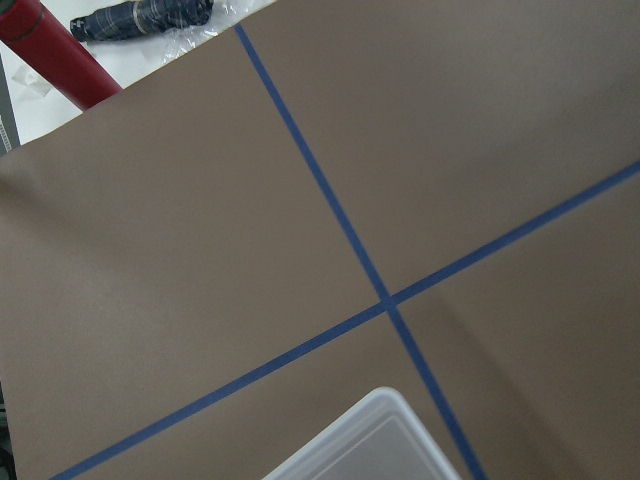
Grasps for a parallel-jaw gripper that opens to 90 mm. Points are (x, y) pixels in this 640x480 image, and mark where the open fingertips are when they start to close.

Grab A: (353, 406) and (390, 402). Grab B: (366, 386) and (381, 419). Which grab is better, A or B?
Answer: B

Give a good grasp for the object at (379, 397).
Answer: [[350, 383], [393, 427]]

